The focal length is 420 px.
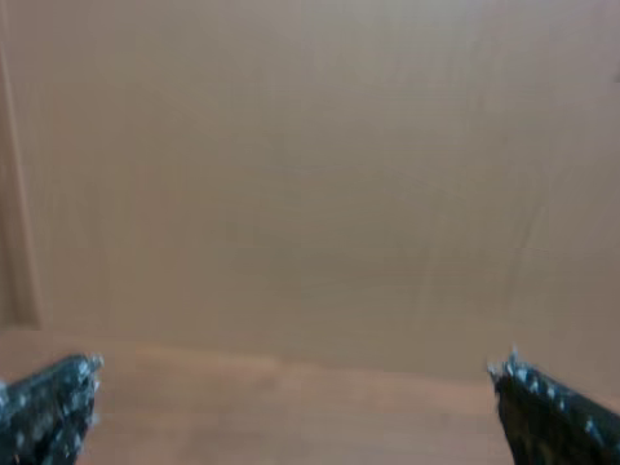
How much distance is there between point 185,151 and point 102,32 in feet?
0.64

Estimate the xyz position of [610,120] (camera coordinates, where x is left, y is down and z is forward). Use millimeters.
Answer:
(-417, -155, 584)

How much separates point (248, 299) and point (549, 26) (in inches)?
23.32

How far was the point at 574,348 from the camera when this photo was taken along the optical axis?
0.73 meters

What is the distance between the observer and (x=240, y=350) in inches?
30.04

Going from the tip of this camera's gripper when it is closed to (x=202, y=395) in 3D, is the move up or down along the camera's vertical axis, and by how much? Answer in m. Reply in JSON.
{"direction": "down", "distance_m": 0.224}

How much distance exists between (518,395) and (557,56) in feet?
2.00

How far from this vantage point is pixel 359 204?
0.65 metres

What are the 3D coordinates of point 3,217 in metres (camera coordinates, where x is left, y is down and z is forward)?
(0.519, -0.025, 0.695)

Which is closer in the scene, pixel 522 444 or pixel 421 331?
pixel 522 444

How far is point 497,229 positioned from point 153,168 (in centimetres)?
54.2

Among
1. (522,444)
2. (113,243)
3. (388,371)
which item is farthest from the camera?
(388,371)

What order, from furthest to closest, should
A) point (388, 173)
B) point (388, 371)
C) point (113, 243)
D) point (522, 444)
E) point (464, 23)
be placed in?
point (388, 371)
point (113, 243)
point (388, 173)
point (464, 23)
point (522, 444)

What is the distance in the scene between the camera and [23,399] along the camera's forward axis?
71mm

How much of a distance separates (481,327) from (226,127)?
1.749 ft

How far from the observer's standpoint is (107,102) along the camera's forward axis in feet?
2.01

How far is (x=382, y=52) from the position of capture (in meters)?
0.56

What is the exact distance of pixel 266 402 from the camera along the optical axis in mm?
658

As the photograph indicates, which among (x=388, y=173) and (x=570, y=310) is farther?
(x=570, y=310)

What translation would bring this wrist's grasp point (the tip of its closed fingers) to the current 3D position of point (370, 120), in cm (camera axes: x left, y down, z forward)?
(-8.8, -19.3, 50.5)

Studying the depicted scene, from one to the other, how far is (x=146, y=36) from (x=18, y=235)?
411 millimetres

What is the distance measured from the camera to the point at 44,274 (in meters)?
0.73

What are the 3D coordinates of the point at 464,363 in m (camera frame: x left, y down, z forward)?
(-0.275, 0.234, 0.749)

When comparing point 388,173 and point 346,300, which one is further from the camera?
point 346,300

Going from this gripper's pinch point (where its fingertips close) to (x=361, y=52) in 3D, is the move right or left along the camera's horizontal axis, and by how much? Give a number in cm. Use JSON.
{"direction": "right", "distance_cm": 7.1}

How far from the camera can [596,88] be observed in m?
0.57

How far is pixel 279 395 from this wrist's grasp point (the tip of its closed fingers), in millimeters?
625
